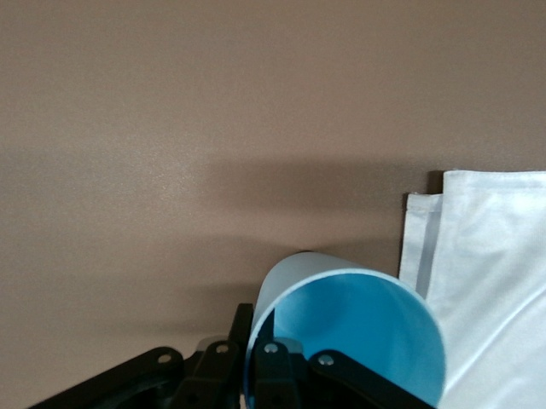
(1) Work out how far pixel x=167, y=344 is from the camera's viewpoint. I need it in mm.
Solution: Maybe 201 millimeters.
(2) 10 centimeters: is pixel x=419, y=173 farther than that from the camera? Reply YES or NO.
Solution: YES
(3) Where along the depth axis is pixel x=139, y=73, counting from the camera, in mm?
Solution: Estimated at 189 millimeters.
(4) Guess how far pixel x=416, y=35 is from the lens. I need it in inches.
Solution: About 7.5 inches from the camera.
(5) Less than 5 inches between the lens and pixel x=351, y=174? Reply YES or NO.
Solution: NO
